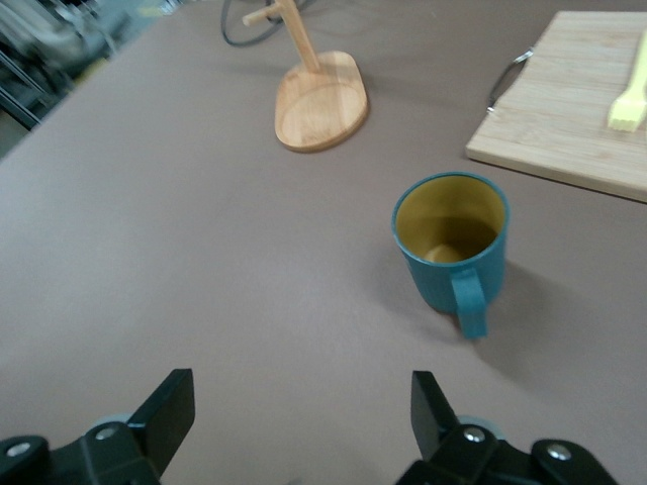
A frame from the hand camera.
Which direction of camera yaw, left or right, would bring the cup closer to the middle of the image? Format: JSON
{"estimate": "right"}
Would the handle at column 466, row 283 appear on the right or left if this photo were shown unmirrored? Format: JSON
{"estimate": "right"}
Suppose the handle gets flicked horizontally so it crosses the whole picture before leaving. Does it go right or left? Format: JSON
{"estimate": "left"}
